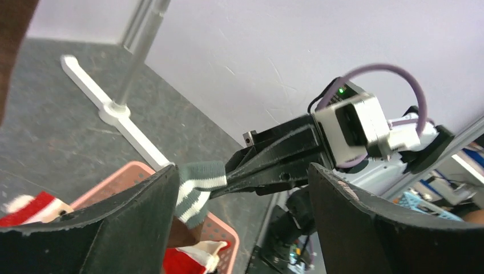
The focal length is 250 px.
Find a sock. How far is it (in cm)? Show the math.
Location: (202, 174)
Endpoints: (198, 224), (204, 162)
Apparent span = sqrt((204 - 198)^2 + (224 - 162)^2) = 62 px
Actual span: about 5.4 cm
Depth = focal length * actual span / apparent span = 250 * 5.4 / 62 = 21.8 cm
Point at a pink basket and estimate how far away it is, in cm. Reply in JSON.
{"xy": [135, 171], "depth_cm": 37.9}
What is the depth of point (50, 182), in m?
0.361
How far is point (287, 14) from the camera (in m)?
0.729
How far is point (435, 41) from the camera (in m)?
0.648
